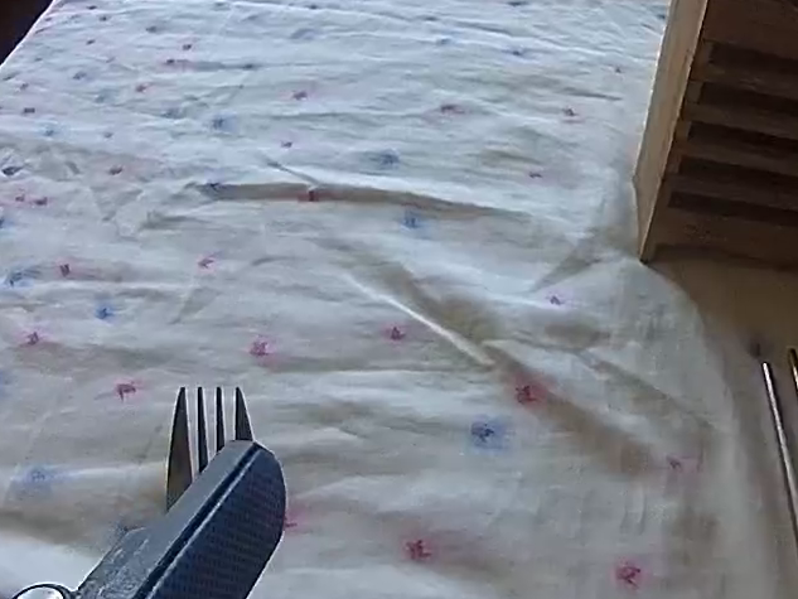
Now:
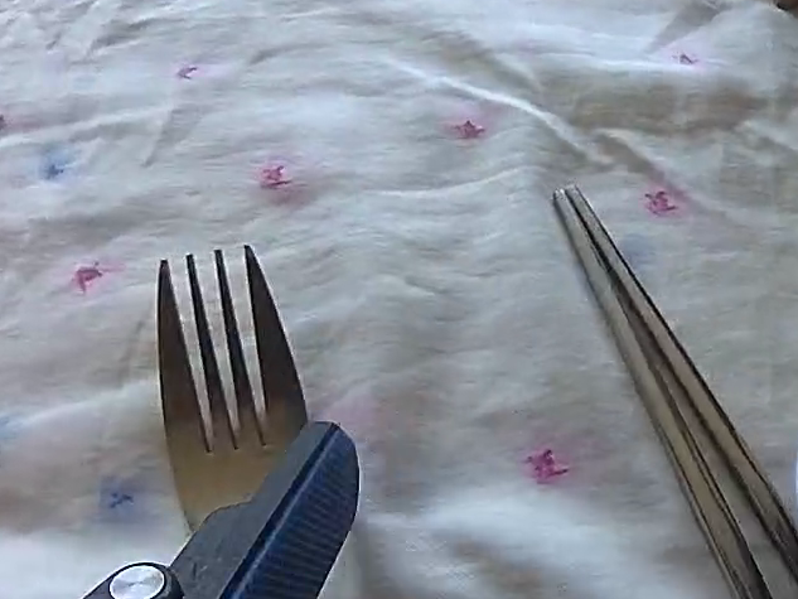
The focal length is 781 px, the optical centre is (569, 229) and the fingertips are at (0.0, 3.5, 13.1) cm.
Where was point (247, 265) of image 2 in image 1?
[237, 401]
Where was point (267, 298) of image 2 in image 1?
[247, 424]
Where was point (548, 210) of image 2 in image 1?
[444, 394]
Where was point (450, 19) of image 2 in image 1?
[394, 253]
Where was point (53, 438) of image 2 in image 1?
[89, 487]
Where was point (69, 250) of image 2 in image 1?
[113, 370]
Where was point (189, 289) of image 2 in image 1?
[196, 410]
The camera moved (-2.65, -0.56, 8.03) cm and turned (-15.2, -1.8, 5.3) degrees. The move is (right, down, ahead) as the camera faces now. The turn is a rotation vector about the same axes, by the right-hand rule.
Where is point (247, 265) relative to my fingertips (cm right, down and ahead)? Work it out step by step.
Same point in image 1: (237, 401)
Lens distortion: too large to triangulate
Depth: about 13.5 cm
Right of the camera: about -5.9 cm
Down from the camera: about 0.7 cm
Offset = (right, down, depth) - fingertips = (-5.9, 0.7, 13.5) - (0.0, 3.5, 13.1) = (-5.9, -2.8, 0.4) cm
Would closing now pinch that exact spot? no
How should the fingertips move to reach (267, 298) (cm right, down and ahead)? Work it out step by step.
Same point in image 1: (247, 424)
Lens distortion: too large to triangulate
Depth: about 13.5 cm
Right of the camera: about -5.5 cm
Down from the camera: about 1.3 cm
Offset = (right, down, depth) - fingertips = (-5.5, 1.3, 13.5) - (0.0, 3.5, 13.1) = (-5.5, -2.2, 0.4) cm
Would closing now pinch that exact spot? no
